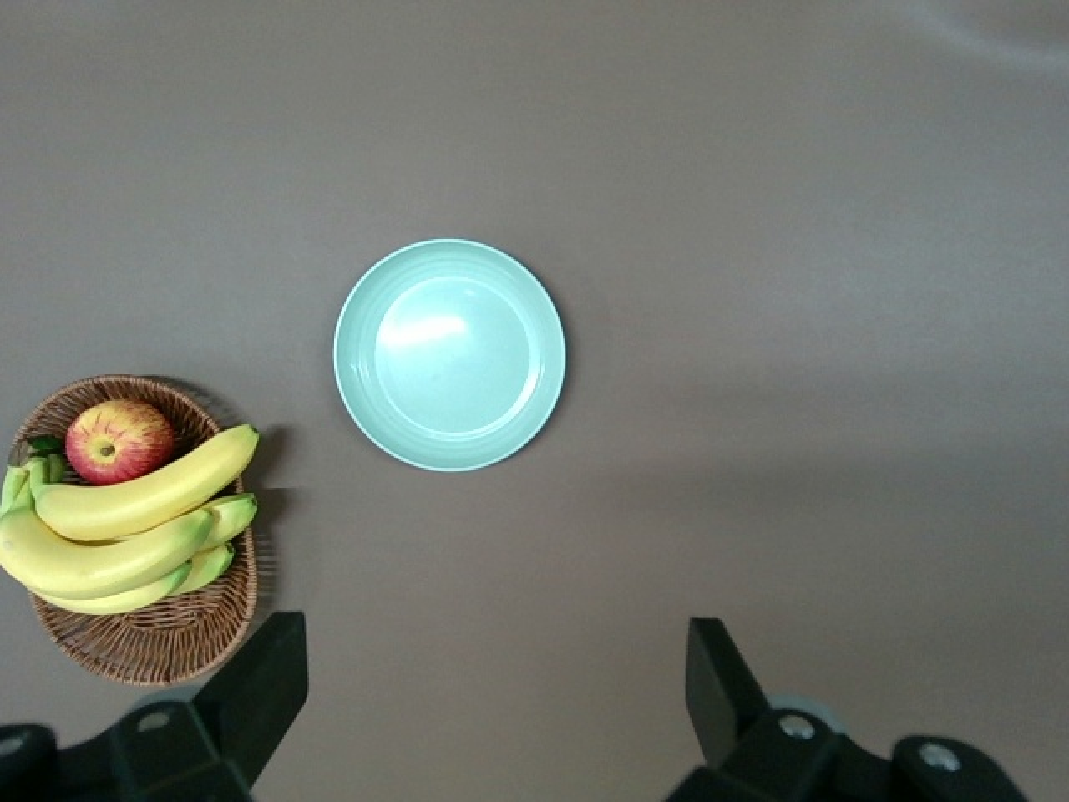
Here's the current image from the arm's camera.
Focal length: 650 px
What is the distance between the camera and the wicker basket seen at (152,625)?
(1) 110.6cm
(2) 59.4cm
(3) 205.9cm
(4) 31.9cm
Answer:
2
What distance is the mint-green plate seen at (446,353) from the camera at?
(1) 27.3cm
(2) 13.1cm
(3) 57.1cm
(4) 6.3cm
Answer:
3
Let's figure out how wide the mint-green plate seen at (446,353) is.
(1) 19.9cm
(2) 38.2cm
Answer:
1
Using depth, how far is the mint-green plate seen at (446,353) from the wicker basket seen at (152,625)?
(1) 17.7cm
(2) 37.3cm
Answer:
2
